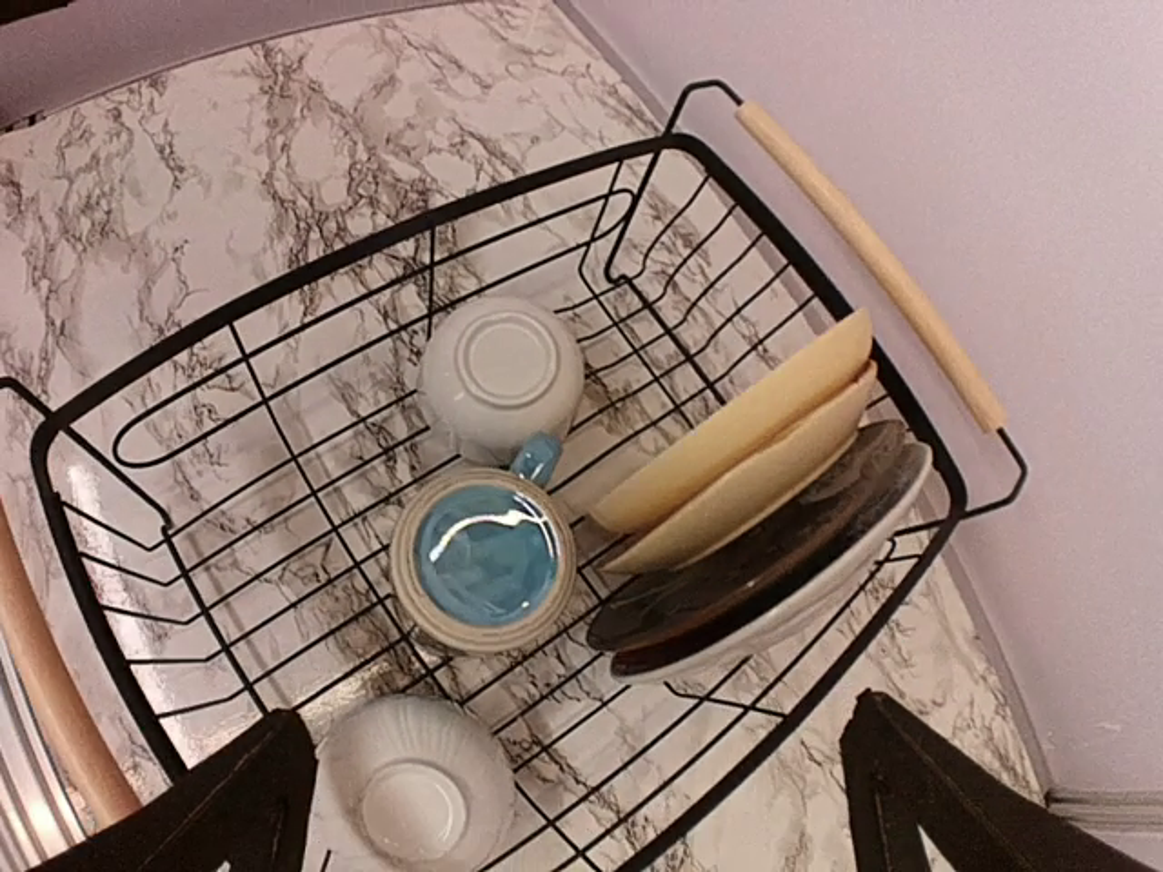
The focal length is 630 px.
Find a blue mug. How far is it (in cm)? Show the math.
Position in the image: (482, 544)
Opposite edges: (470, 469), (495, 653)
Span in pixels = √((495 − 470)² + (653 − 469)²) = 186 px
Actual span ≈ 8.2 cm
Depth = focal length × actual span ÷ span in pixels = 630 × 8.2 ÷ 186 = 27.8 cm
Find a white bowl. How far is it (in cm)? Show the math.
Position in the image: (502, 371)
Opposite edges: (425, 408), (576, 345)
Span in pixels = √((576 − 425)² + (408 − 345)²) = 164 px
Actual span ≈ 9.9 cm
Depth = focal length × actual span ÷ span in pixels = 630 × 9.9 ÷ 164 = 38.0 cm
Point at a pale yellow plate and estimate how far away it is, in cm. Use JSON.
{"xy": [818, 371], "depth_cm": 25.7}
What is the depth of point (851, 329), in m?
0.269
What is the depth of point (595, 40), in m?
0.642
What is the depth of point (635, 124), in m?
0.597
